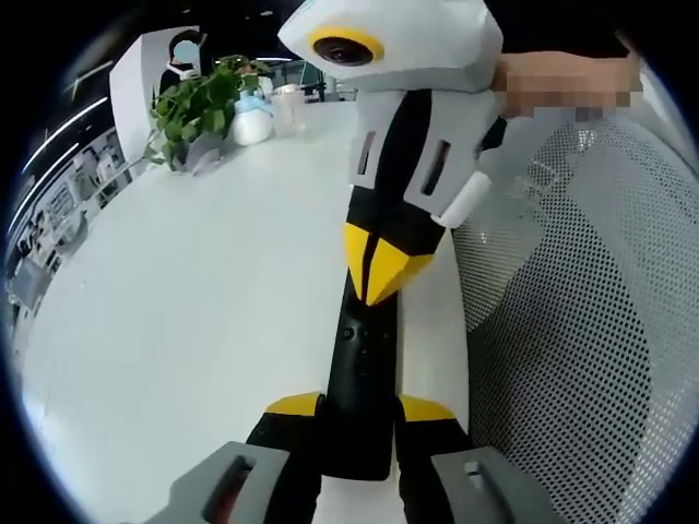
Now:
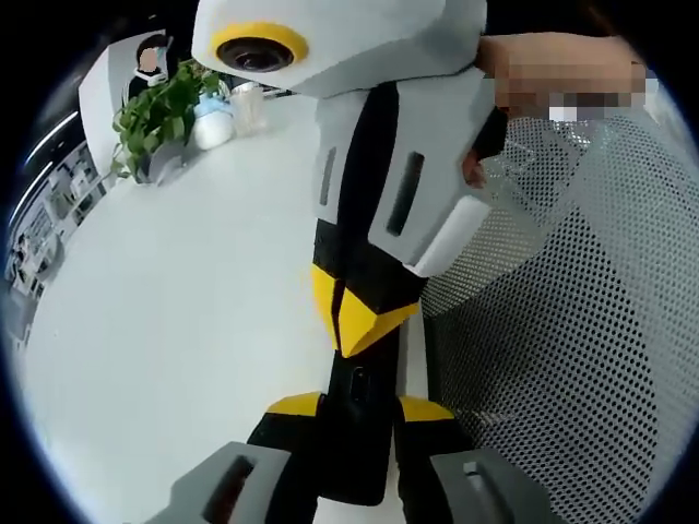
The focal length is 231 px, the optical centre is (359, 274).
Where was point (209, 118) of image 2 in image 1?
[248, 115]
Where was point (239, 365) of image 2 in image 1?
[276, 348]
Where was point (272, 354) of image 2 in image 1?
[312, 340]
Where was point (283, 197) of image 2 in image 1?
[327, 195]
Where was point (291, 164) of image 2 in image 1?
[333, 167]
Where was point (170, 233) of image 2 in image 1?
[208, 217]
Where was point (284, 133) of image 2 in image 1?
[323, 138]
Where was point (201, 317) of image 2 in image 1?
[238, 298]
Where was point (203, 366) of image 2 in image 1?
[235, 347]
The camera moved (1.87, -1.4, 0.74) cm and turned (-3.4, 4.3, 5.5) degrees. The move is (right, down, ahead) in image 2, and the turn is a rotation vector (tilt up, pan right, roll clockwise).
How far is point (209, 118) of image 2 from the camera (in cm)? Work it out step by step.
Match in image 1: (248, 115)
Lens distortion: too large to triangulate
Estimated depth ≈ 37.3 cm
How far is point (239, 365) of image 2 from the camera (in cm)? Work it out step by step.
Match in image 1: (276, 348)
Lens distortion: too large to triangulate
Estimated depth ≈ 12.8 cm
